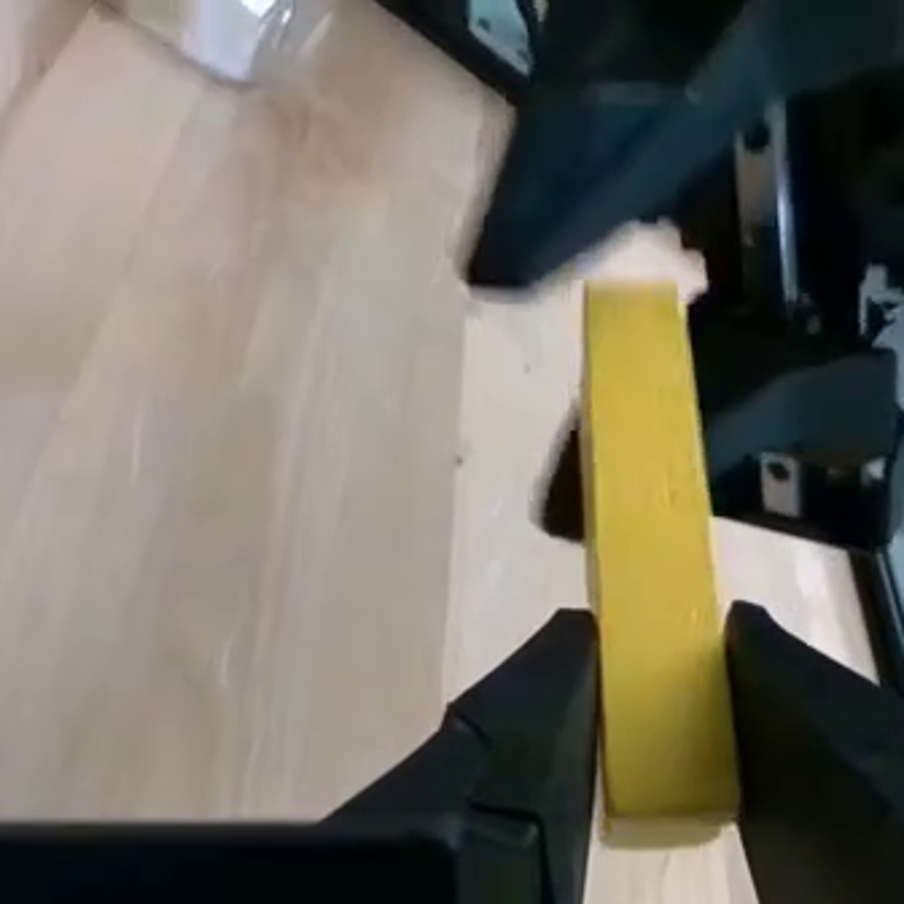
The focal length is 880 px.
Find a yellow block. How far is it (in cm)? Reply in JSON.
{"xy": [668, 751], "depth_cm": 9.1}
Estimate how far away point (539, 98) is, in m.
0.123
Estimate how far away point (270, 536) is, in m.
0.291
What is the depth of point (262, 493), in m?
0.297
